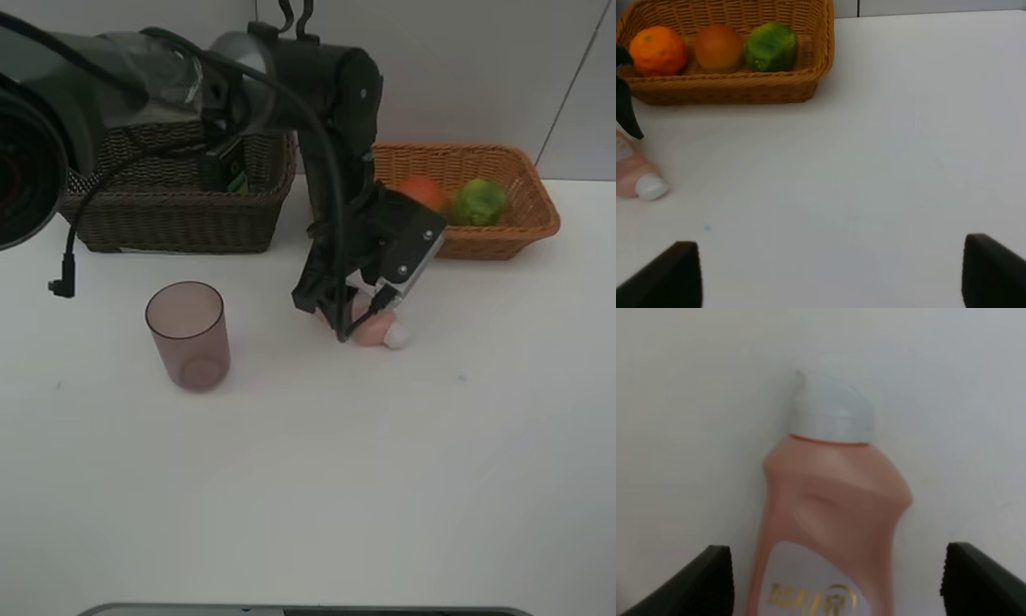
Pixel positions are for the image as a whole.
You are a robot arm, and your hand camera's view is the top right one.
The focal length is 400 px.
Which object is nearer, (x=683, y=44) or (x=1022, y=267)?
(x=1022, y=267)

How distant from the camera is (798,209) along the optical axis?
41.9 cm

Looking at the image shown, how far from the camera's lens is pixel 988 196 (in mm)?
413

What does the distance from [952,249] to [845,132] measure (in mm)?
181

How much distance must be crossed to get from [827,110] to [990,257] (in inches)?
16.42

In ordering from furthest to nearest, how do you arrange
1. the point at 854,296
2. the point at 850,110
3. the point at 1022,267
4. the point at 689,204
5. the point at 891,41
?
the point at 891,41 → the point at 850,110 → the point at 689,204 → the point at 854,296 → the point at 1022,267

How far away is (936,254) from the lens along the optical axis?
0.38m

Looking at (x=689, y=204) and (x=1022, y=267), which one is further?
(x=689, y=204)

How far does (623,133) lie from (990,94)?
0.46 meters

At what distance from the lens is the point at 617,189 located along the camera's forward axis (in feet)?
1.40

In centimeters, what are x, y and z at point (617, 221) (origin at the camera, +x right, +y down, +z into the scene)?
(-21.5, 7.2, 42.5)

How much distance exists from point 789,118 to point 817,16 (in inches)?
6.23

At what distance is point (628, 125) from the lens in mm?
424

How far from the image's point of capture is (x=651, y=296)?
0.09 metres

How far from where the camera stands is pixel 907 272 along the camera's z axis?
0.37 m

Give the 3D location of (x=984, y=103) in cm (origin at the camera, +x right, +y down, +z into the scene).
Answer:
(20.0, -6.2, 49.6)

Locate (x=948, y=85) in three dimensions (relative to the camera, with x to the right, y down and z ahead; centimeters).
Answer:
(16.3, -8.8, 52.1)

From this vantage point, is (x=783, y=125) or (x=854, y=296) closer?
(x=854, y=296)

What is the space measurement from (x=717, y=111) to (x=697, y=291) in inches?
16.79

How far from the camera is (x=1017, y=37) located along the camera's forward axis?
573 mm

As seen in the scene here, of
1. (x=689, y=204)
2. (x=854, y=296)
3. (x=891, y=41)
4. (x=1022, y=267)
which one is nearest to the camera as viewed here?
(x=1022, y=267)

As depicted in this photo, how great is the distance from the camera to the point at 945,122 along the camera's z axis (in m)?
0.48

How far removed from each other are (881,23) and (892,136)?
229 millimetres
